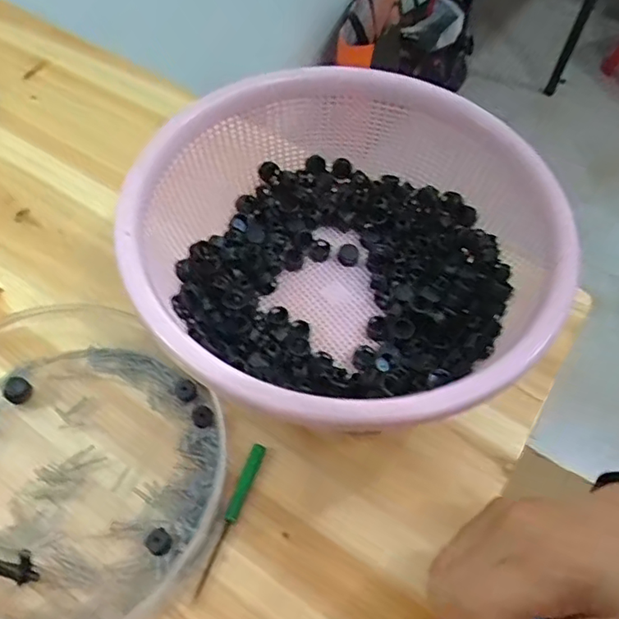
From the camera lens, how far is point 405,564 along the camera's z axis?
330mm

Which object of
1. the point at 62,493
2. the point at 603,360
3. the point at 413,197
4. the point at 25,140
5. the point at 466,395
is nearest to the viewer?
the point at 466,395

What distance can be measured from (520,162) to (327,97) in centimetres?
15.8

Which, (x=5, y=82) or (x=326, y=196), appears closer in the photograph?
(x=326, y=196)

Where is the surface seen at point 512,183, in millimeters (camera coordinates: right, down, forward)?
(145, -90, 397)

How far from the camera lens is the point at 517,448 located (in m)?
0.372

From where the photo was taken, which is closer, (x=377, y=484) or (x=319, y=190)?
(x=377, y=484)

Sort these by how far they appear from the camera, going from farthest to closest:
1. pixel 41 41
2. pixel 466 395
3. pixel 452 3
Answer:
pixel 452 3 > pixel 41 41 > pixel 466 395

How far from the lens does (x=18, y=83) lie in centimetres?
56.4

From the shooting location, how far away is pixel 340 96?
0.431 meters

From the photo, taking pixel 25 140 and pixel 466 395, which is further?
pixel 25 140

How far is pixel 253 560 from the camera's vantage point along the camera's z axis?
0.331 meters

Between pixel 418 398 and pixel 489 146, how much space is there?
0.700 ft

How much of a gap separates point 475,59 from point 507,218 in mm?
1695

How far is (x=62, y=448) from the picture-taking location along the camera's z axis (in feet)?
1.192

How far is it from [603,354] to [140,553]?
1160 millimetres

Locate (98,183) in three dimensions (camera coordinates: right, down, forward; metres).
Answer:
(-0.184, -0.110, 0.485)

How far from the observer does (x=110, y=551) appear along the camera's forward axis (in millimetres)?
326

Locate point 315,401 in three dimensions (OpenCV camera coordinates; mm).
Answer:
(3, 46, 278)

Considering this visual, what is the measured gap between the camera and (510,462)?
36.7 cm

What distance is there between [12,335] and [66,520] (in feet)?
0.480

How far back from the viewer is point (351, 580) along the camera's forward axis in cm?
32.6

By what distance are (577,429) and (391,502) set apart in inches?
40.92
